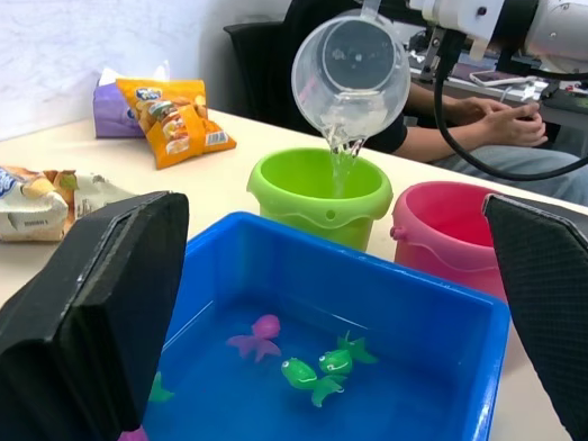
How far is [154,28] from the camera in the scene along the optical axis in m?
0.796

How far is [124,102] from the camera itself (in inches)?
24.99

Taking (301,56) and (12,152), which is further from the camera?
(12,152)

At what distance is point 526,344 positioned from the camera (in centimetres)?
7.9

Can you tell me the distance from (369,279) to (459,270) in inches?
2.45

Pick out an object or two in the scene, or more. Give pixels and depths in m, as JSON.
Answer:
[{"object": "person", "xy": [492, 117], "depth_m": 0.897}]

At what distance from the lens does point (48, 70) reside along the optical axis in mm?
659

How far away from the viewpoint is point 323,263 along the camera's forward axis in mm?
290

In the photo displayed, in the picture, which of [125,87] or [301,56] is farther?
[125,87]

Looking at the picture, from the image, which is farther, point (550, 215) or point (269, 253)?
point (269, 253)

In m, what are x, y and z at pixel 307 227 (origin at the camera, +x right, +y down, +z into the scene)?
(0.010, 0.005, 0.321)

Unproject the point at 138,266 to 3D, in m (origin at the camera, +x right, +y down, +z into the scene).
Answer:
(-0.024, 0.007, 0.069)

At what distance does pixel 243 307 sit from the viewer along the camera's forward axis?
328 millimetres

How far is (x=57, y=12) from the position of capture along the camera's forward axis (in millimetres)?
654

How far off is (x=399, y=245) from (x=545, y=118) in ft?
2.998

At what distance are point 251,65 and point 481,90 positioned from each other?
575 millimetres

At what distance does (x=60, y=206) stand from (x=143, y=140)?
1.039 ft

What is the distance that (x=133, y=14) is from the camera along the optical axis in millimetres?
757
